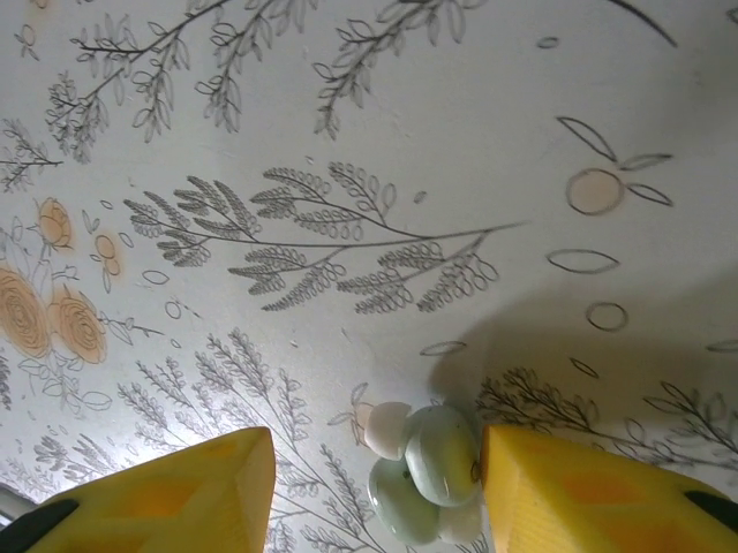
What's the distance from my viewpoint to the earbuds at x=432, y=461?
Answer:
93 millimetres
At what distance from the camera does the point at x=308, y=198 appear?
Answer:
103 millimetres
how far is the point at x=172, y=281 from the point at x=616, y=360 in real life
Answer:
117 millimetres
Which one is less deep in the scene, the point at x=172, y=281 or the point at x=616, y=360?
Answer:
the point at x=616, y=360
